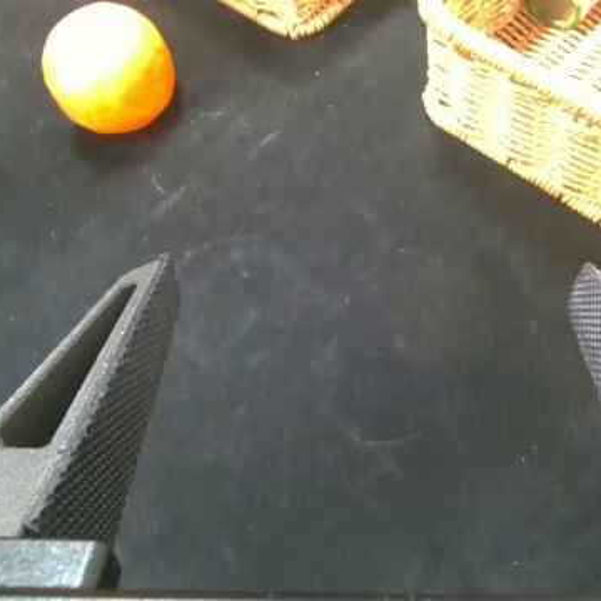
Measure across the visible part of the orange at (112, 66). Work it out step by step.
True size ≈ 7.3 cm
Edge pixels: (51, 97), (165, 40)
Size in the image = √((165 − 51)² + (97 − 40)²) = 127 px
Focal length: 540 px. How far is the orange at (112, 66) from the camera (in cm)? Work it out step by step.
Distance = focal length × true size ÷ size in the image = 540 × 7.3 ÷ 127 = 31.0 cm
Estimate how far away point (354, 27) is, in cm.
34.0
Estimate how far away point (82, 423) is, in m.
0.083
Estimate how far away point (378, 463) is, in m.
0.242
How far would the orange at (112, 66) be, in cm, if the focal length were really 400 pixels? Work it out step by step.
Distance = focal length × true size ÷ size in the image = 400 × 7.3 ÷ 127 = 23.0 cm
